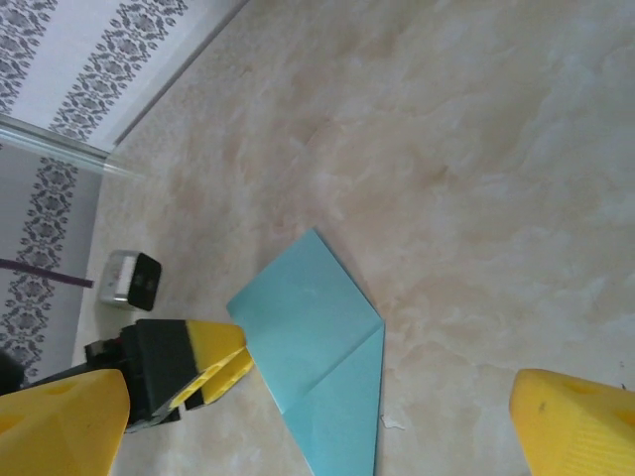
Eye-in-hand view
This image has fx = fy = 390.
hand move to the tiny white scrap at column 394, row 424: 4 cm right / 12 cm down / 9 cm forward.
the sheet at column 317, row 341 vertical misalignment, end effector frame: 11 cm down.
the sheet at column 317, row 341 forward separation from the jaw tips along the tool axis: 15 cm.
